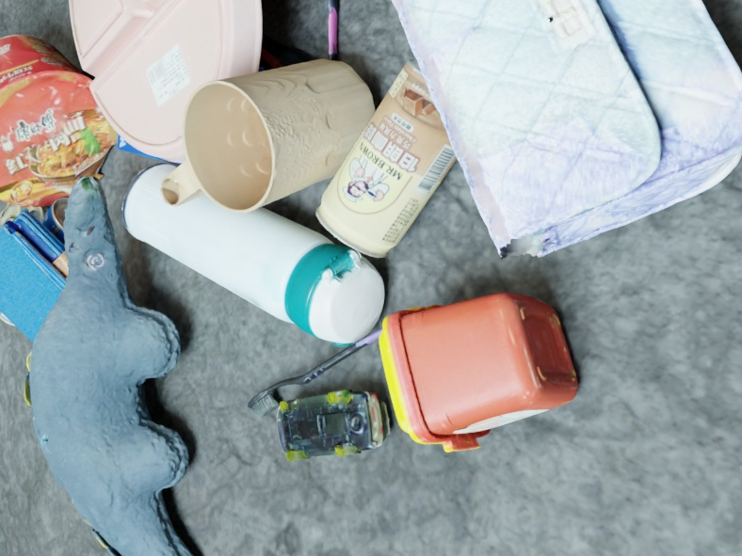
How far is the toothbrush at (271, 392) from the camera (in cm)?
57.5
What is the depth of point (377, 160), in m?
0.510
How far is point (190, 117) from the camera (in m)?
0.687
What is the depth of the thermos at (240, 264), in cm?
62.4
